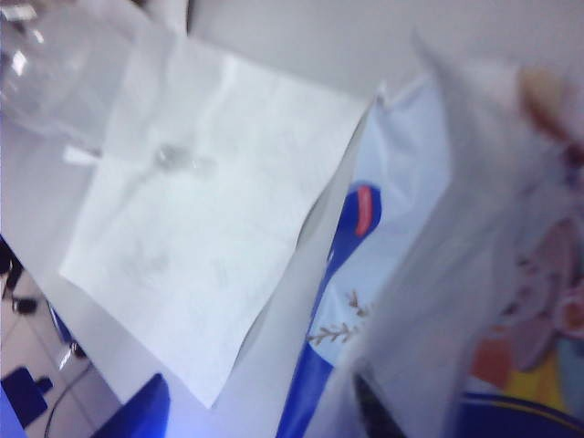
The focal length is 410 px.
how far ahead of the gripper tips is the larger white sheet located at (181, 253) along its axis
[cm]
14.3 centimetres
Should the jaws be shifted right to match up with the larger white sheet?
no
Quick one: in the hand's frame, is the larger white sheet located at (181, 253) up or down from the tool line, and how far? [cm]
7.1 centimetres down
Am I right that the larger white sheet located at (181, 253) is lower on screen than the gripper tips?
no
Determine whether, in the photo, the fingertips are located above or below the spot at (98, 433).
above
